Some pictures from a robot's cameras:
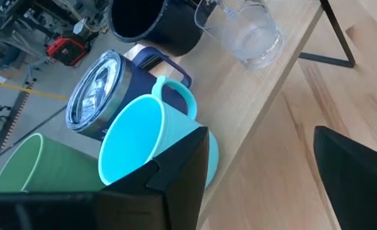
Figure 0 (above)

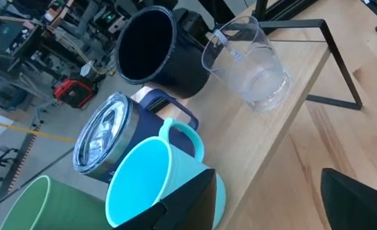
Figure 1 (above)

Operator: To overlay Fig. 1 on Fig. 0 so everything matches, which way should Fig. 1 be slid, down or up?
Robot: up
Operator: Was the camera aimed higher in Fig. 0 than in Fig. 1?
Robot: no
